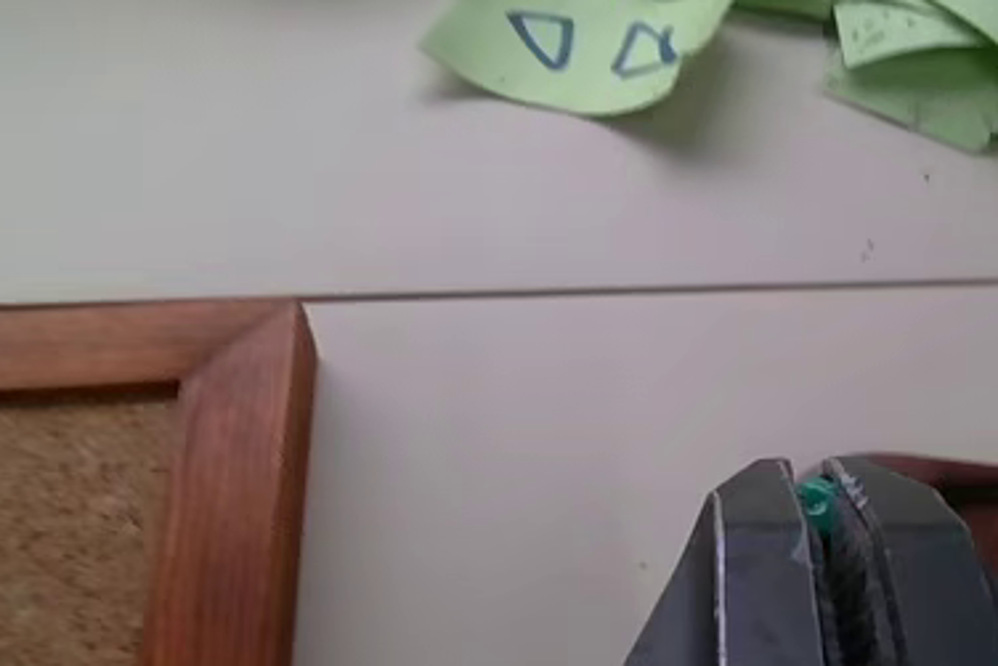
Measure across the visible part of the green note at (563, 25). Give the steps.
Physical size ≈ 6.3 cm
Edge pixels: (450, 8), (704, 47)
Size in the image = √((704 - 450)² + (47 - 8)²) = 257 px
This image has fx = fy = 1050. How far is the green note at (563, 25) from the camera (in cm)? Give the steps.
Distance from the camera = focal length × physical size / size in the image = 1050 × 6.3 / 257 = 25.7 cm
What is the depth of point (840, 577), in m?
0.07
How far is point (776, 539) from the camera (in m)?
0.08
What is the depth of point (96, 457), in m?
0.16
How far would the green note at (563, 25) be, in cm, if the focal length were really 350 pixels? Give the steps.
Distance from the camera = focal length × physical size / size in the image = 350 × 6.3 / 257 = 8.6 cm
